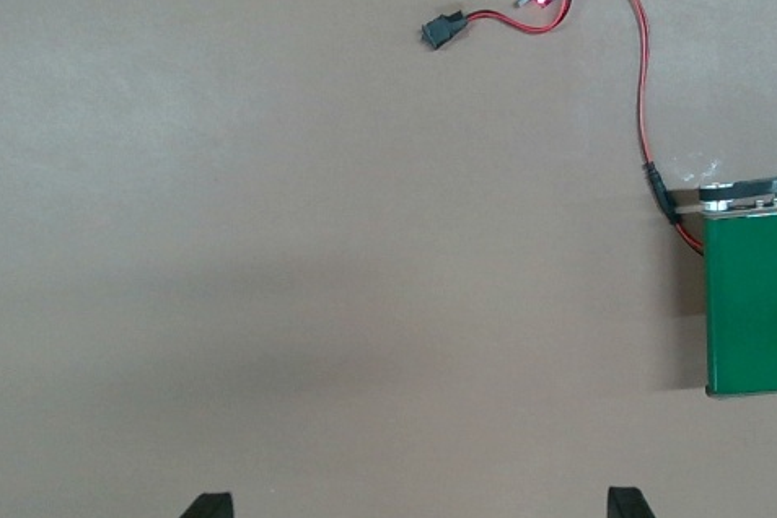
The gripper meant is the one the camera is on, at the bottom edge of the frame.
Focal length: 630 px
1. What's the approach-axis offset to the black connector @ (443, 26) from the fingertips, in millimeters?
382 millimeters
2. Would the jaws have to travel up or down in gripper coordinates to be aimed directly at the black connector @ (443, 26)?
up
